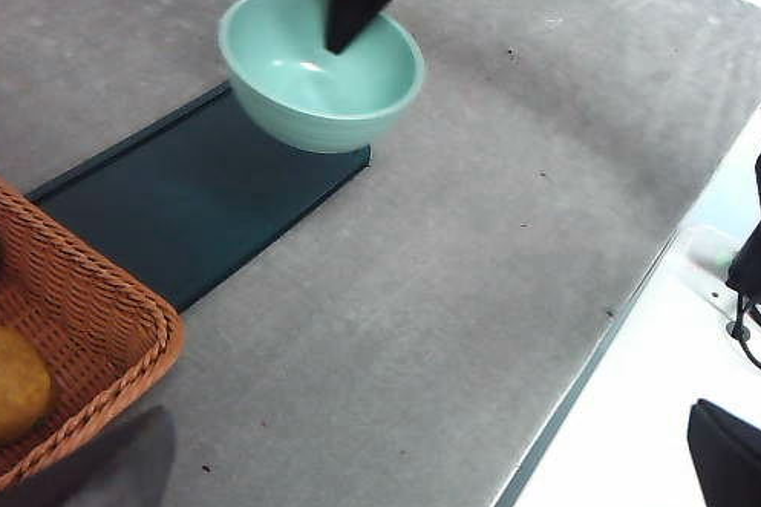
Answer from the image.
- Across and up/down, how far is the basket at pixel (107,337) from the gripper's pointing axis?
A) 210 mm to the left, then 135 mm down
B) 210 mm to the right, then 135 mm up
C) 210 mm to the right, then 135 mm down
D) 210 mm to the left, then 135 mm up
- A
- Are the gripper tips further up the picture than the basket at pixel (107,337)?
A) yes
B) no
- B
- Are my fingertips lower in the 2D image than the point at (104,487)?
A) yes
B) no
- B
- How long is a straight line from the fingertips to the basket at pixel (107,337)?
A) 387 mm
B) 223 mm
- A
